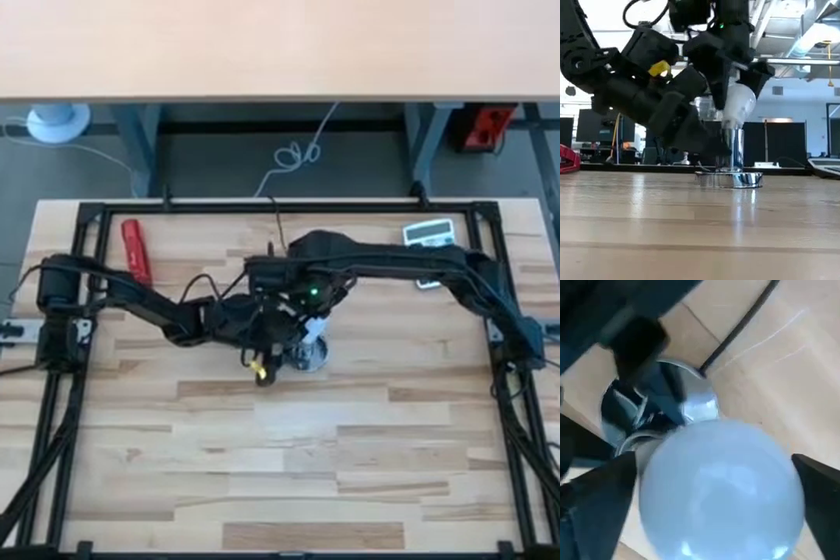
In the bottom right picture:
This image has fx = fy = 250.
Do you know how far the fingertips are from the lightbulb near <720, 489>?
2.7cm from the fingertips.
